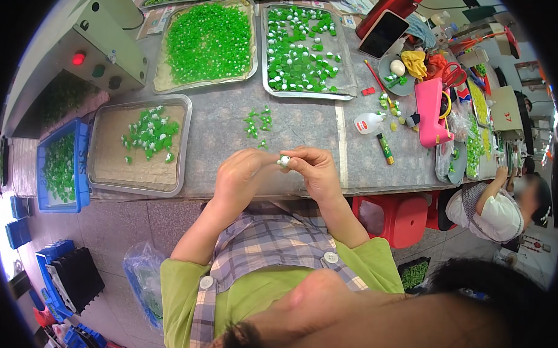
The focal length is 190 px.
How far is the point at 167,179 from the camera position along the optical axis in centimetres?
33.6

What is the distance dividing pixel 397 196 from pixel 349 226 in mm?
592

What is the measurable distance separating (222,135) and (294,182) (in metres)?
0.174

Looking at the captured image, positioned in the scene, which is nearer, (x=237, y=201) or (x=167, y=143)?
(x=237, y=201)

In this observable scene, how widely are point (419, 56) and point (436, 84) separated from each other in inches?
3.85

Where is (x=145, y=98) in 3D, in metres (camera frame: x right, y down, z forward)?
(-0.298, -0.176, 0.316)

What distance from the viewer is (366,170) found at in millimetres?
405

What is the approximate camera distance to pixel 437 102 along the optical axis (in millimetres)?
355

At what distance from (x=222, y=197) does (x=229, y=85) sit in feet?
0.794

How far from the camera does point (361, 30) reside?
1.225ft

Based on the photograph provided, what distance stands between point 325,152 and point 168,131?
30.3cm

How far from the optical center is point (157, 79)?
0.312m

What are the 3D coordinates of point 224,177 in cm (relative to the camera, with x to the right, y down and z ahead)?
(-7.0, 0.4, 23.6)

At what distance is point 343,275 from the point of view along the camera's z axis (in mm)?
229

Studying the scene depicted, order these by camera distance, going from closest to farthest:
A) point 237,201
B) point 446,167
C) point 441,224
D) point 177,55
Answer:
point 237,201 < point 177,55 < point 446,167 < point 441,224

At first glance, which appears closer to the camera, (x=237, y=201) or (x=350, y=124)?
(x=237, y=201)

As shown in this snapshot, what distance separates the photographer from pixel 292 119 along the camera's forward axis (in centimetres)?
37.7

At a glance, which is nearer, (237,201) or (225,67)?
(237,201)

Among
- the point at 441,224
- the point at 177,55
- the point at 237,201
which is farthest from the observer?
the point at 441,224

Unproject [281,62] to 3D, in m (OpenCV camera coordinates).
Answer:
(0.005, -0.238, 0.347)

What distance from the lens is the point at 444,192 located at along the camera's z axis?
760 millimetres

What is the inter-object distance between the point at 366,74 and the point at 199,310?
0.593m

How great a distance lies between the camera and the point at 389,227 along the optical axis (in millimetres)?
776
